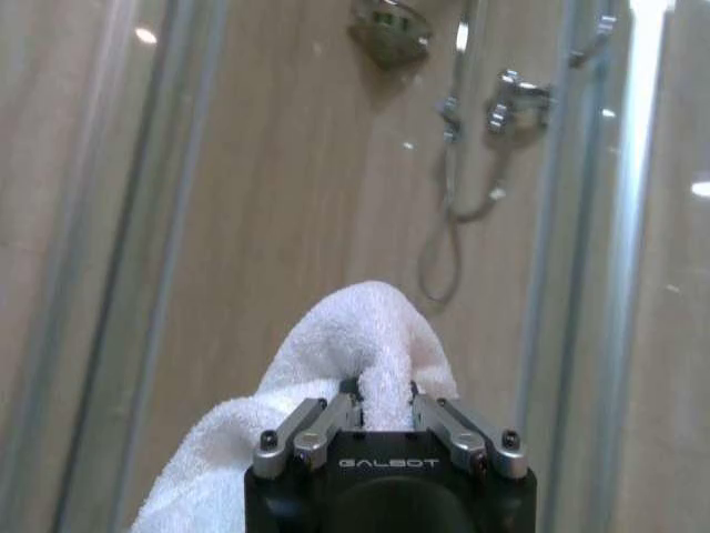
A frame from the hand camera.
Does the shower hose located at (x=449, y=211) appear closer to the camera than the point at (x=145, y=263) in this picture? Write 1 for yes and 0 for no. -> 0
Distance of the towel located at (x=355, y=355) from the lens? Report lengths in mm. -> 219
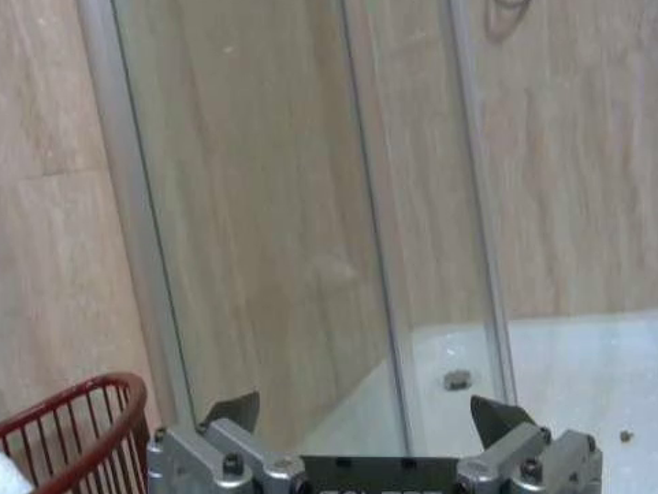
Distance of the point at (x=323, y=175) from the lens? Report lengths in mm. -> 537
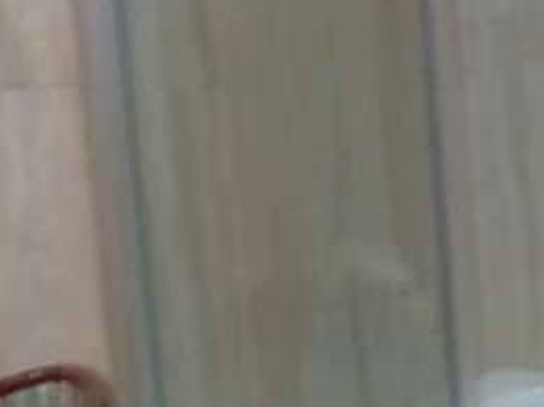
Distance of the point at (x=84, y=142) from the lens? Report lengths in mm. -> 719
